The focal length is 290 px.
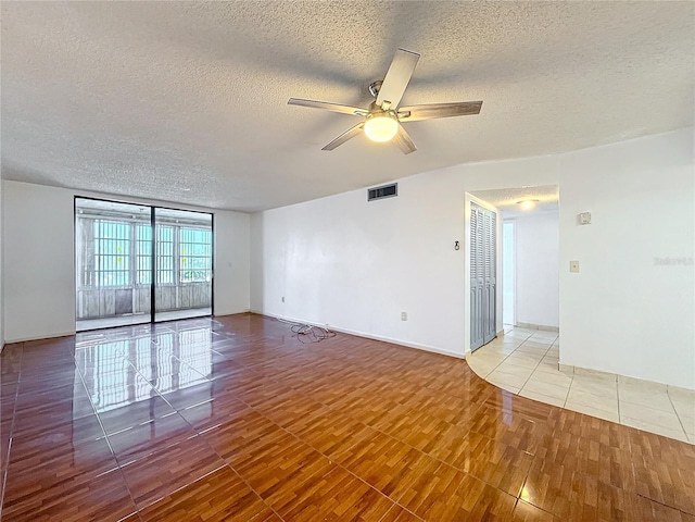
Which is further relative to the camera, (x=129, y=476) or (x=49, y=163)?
(x=49, y=163)

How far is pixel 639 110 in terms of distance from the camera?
2371 mm

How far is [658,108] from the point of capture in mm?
2342

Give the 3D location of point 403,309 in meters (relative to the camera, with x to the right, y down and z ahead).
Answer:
(0.85, 0.74, 4.45)

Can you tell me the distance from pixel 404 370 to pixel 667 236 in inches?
115

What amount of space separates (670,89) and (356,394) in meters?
3.44

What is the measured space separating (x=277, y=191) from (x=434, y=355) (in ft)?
12.2

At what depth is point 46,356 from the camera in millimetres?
3947

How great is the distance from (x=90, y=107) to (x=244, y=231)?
17.2ft

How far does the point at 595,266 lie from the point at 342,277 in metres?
3.57

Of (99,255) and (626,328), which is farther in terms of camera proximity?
(99,255)

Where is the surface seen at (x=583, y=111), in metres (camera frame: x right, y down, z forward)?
(1.93, -1.22, 2.38)

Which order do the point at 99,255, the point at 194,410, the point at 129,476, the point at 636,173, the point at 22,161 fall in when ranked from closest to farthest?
1. the point at 129,476
2. the point at 194,410
3. the point at 636,173
4. the point at 22,161
5. the point at 99,255

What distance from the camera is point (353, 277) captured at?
5.21 meters

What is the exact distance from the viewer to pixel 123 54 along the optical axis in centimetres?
172

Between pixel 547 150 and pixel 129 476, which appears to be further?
pixel 547 150

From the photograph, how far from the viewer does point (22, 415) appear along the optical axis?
7.86 feet

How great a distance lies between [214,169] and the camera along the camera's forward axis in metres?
3.91

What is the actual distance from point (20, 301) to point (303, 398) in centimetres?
522

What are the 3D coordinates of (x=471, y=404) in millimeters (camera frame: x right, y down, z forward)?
(1113, 1278, 2611)

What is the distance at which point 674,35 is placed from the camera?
1574 millimetres

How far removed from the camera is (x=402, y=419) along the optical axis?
2.38 metres

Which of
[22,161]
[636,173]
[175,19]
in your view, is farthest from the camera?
[22,161]
